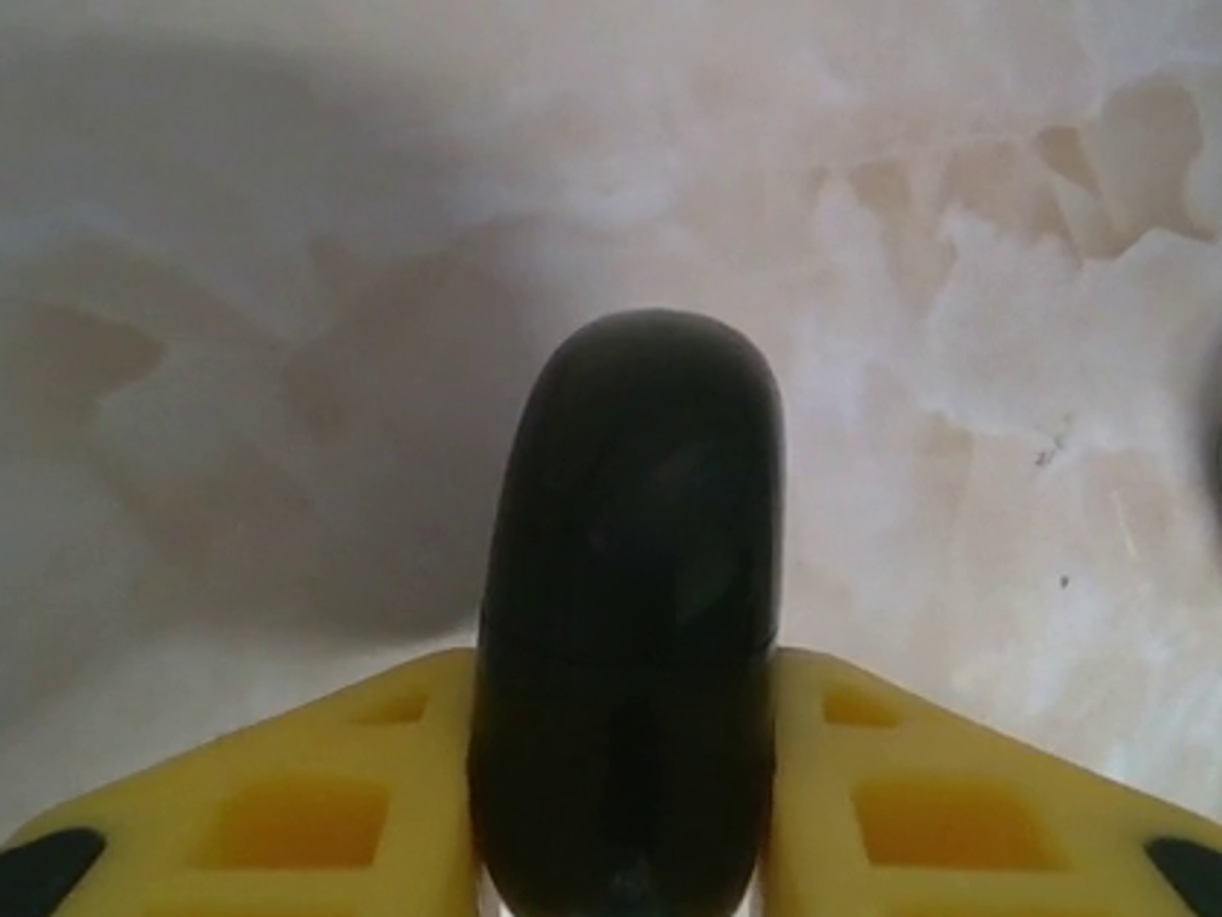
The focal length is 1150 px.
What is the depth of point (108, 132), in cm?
10.1
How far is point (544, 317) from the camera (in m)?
0.124
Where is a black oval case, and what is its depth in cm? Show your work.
Location: (628, 610)
Edge pixels: (479, 625), (769, 644)
Size in the image = √((769 - 479)² + (644 - 625)²) = 291 px
True size ≈ 1.9 cm
Depth = focal length · true size / size in the image = 1150 · 1.9 / 291 = 7.5 cm
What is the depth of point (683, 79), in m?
0.133
